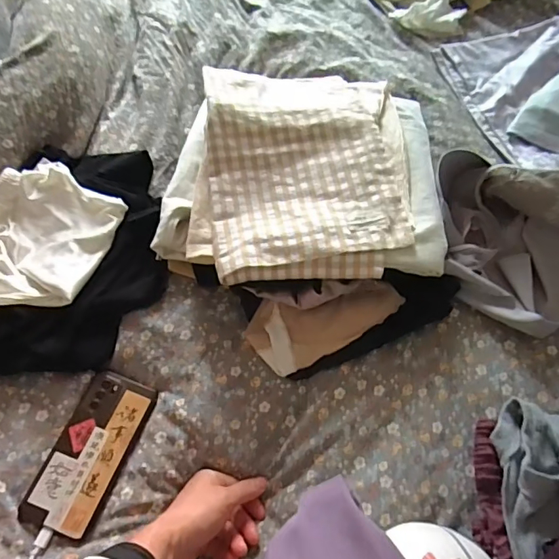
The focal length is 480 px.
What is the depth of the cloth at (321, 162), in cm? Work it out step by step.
Opposite edges: (311, 77), (310, 279)
Physical span across the view ≈ 25.4 cm
Span in the image = √((311 - 310)² + (279 - 77)²) = 202 px
Depth = focal length × physical span / span in the image = 480 × 25.4 / 202 = 60.4 cm
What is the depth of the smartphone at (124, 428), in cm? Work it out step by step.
Opposite edges: (116, 373), (37, 528)
Physical span across the view ≈ 18.5 cm
Span in the image = √((116 - 37)² + (528 - 373)²) = 174 px
Depth = focal length × physical span / span in the image = 480 × 18.5 / 174 = 51.0 cm
